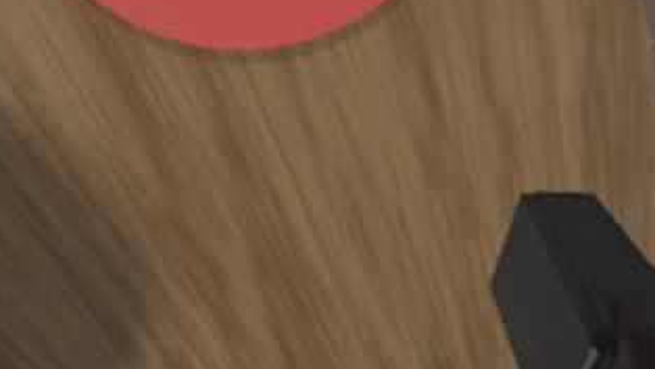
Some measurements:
<question>What's the range from the camera to the surface at <603, 144>? Measure in mm.</question>
<answer>Roughly 221 mm</answer>
<question>does the surface at <474, 363> sit further than 120 mm away from the lens</question>
<answer>Yes</answer>
<question>depth of the surface at <105, 259> relative to the surface at <474, 86>, how much more
Measure in mm.</question>
<answer>Roughly 32 mm</answer>
